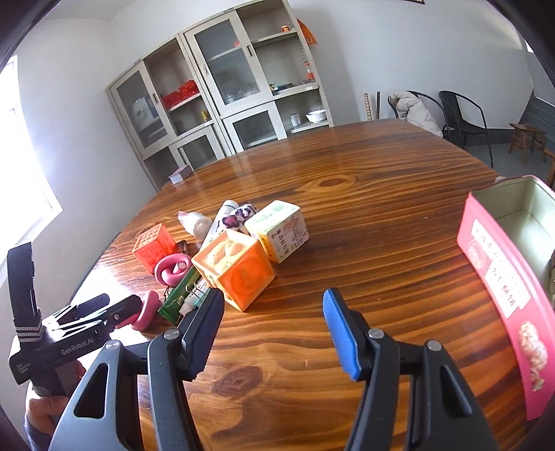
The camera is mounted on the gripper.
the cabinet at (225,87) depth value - 1328mm
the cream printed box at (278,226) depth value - 220mm
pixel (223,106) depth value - 1383mm
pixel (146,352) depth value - 66mm
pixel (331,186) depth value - 339mm
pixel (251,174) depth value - 513mm
